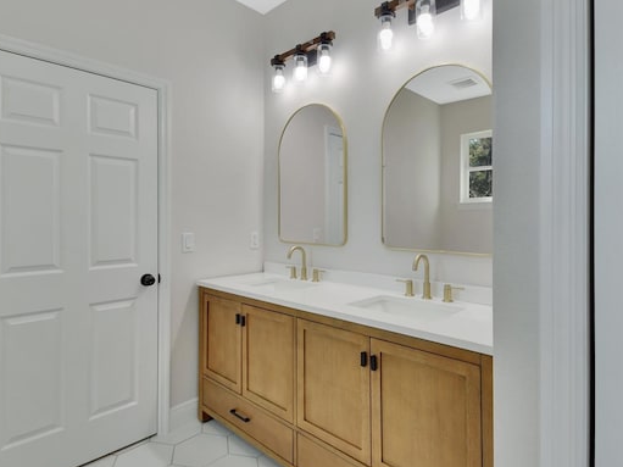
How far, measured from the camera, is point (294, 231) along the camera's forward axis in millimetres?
2487

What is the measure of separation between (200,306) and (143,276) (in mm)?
398

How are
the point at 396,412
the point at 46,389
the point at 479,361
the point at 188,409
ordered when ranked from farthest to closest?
the point at 188,409 → the point at 46,389 → the point at 396,412 → the point at 479,361

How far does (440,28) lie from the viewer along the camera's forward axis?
1.73m

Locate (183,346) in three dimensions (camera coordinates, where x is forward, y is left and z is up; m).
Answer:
(2.32, 0.77, -0.69)

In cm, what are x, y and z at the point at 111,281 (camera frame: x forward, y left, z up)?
(202, 104, -25)

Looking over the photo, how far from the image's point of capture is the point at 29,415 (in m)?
1.79

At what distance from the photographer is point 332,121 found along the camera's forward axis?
2.23m

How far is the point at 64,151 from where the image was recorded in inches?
73.0

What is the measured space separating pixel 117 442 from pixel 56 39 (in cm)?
205

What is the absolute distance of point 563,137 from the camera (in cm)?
83

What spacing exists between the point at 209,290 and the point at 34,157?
107cm

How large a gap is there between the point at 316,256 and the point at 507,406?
153cm

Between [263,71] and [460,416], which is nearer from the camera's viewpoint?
[460,416]

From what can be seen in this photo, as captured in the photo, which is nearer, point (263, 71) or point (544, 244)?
point (544, 244)

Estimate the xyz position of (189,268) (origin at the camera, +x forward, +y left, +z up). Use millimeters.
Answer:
(2327, 739, -216)

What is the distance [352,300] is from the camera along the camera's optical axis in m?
1.74

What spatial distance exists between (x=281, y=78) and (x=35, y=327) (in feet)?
6.31

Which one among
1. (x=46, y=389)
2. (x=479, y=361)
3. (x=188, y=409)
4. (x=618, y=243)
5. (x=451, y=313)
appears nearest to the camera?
(x=618, y=243)

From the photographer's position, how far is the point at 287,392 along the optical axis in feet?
5.70

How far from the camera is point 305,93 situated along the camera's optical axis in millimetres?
2403

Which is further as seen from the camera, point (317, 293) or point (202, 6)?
point (202, 6)

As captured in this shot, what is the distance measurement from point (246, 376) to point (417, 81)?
1.74 meters
